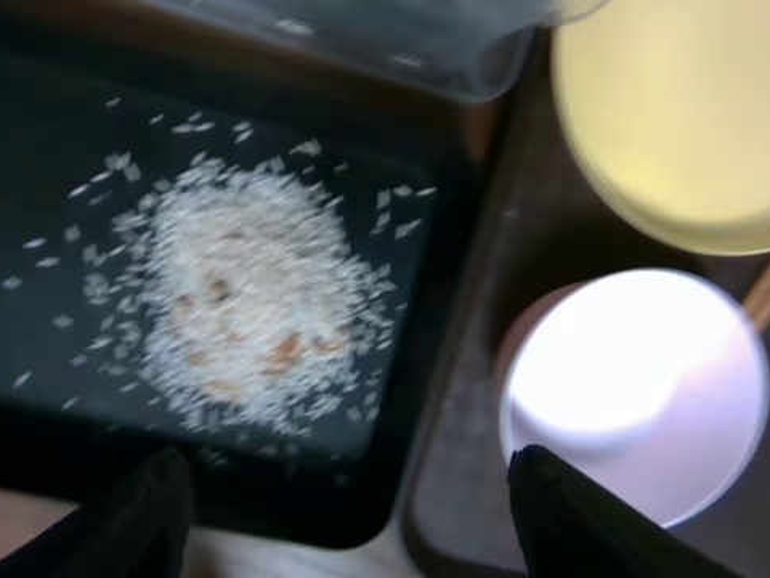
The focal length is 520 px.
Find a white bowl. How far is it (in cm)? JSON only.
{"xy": [634, 360], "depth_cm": 26.8}
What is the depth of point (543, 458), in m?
0.089
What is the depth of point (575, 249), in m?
0.261
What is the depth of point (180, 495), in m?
0.094
